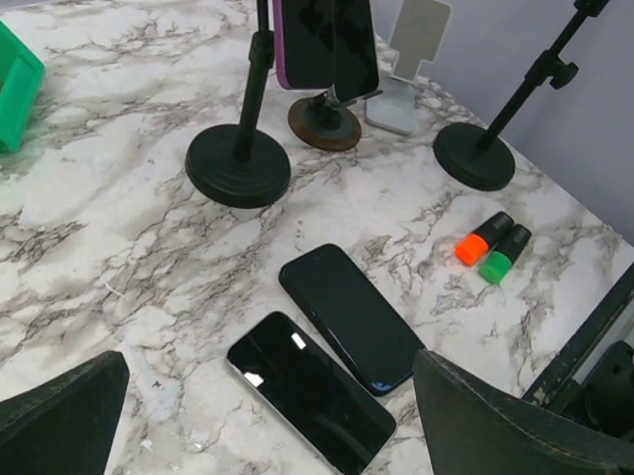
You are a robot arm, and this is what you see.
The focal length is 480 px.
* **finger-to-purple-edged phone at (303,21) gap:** 29.4cm
